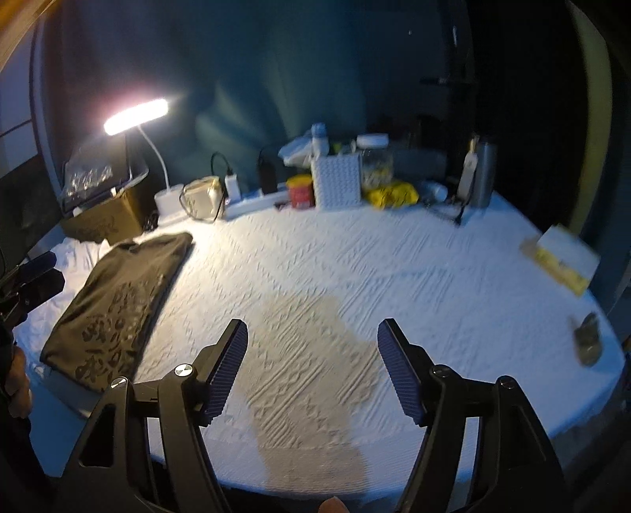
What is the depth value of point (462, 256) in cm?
33.5 centimetres

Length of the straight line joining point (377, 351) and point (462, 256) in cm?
21.8 centimetres

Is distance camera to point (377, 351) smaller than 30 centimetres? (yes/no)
Yes

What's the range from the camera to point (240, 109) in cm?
44.1 centimetres

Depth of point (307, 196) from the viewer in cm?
51.4 centimetres

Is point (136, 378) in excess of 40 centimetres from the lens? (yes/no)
No

